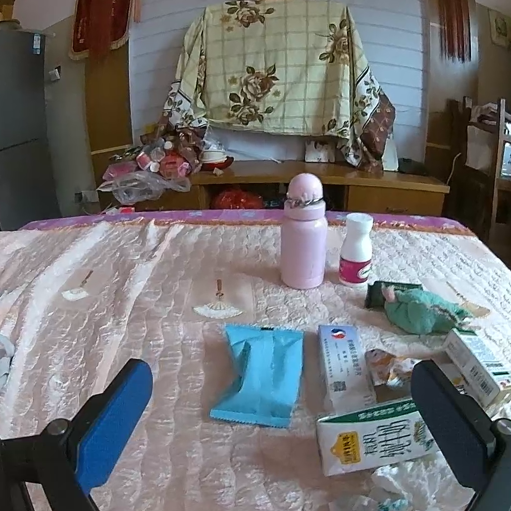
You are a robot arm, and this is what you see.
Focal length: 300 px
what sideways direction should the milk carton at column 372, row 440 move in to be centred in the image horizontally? Left.
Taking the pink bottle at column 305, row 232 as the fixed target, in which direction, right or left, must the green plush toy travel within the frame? Left.
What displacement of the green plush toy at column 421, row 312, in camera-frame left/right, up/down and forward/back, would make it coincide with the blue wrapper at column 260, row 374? 192 mm left, 51 mm down, 56 mm back.
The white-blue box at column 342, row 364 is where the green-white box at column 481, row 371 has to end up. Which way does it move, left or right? Left.
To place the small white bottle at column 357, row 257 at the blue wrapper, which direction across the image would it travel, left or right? Left.
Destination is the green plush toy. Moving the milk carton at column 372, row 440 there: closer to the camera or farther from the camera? Farther.
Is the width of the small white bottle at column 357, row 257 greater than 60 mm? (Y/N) N.
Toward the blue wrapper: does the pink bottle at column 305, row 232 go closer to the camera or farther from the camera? Closer.
